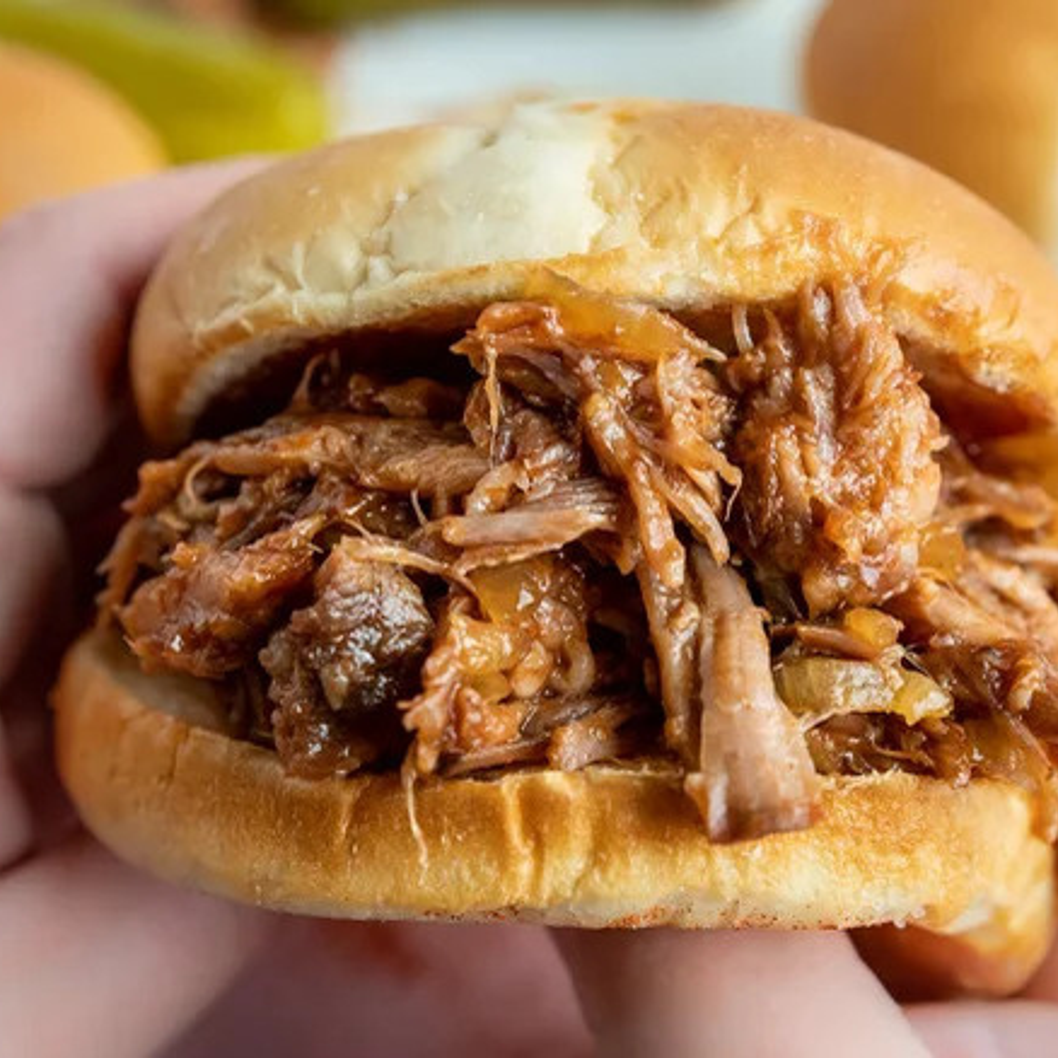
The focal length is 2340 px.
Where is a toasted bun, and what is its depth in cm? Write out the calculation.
Position in the image: (532, 836)
Endpoints: (61, 771), (1054, 894)
Span in pixels = sqrt((1054 - 61)^2 + (894 - 771)^2) = 1001 px
True span: about 10.2 cm
Distance = focal length * true span / span in pixels = 2340 * 10.2 / 1001 = 23.8 cm
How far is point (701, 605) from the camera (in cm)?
24.1
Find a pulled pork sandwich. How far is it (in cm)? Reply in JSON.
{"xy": [617, 539], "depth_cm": 24.3}
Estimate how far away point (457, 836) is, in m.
0.234
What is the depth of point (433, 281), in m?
0.240
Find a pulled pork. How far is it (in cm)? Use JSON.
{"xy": [638, 573], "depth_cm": 24.2}
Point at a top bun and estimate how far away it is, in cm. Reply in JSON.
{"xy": [634, 247], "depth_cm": 23.7}
